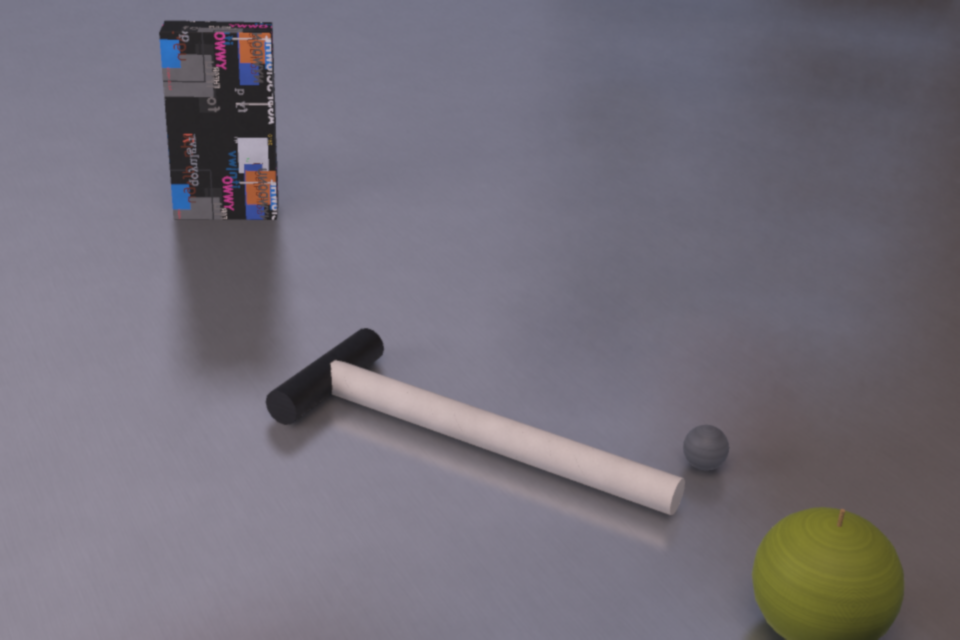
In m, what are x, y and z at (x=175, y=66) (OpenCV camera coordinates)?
(-0.270, -0.225, 1.101)

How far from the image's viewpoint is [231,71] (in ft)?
3.636

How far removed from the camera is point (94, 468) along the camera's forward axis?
815 millimetres

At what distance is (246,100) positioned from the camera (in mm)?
1122

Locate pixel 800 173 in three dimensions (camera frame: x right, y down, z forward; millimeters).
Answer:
(349, -160, 1354)

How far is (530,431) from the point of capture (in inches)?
32.72

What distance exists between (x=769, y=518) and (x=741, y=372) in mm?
187

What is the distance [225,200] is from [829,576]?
27.92 inches

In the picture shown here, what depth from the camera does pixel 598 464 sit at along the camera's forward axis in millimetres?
805

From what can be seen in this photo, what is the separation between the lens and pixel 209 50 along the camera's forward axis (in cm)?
109.7

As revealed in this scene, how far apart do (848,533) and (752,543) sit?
116mm

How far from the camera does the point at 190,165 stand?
114.6cm

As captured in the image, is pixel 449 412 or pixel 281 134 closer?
pixel 449 412

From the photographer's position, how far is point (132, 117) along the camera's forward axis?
4.644ft

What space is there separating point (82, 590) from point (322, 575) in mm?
136

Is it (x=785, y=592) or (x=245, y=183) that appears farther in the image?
(x=245, y=183)

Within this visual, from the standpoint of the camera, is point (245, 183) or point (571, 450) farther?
point (245, 183)

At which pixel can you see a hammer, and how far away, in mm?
(466, 423), 846 mm
